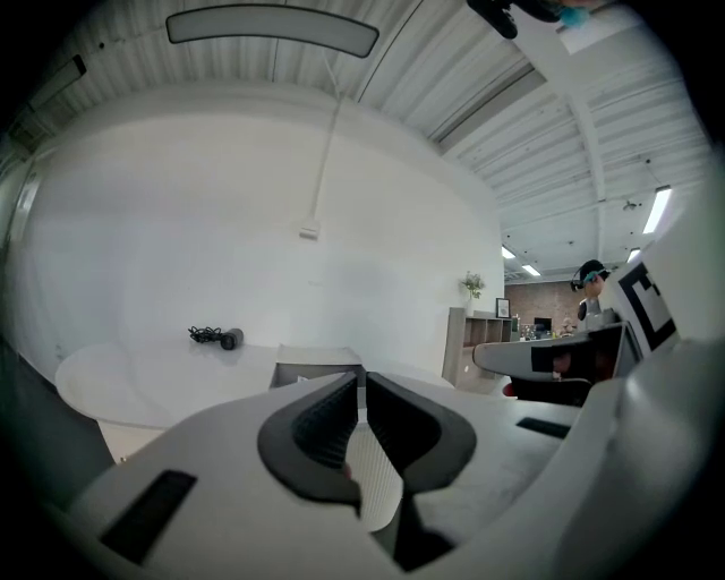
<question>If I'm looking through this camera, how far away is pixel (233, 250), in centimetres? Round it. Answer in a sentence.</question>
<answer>Pixel (233, 250) appears at a camera distance of 66 cm.</answer>
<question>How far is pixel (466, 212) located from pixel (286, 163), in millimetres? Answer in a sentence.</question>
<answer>The distance of pixel (466, 212) from pixel (286, 163) is about 1457 mm.</answer>
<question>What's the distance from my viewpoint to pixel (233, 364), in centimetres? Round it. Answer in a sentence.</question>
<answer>Pixel (233, 364) has a depth from the camera of 56 cm.</answer>
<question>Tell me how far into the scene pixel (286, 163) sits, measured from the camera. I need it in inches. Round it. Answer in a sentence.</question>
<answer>Pixel (286, 163) sits 30 in from the camera.</answer>
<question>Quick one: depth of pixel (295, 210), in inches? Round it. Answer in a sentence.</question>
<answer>Looking through the camera, pixel (295, 210) is about 31 in away.</answer>
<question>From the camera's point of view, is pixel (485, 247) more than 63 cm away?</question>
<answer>yes</answer>
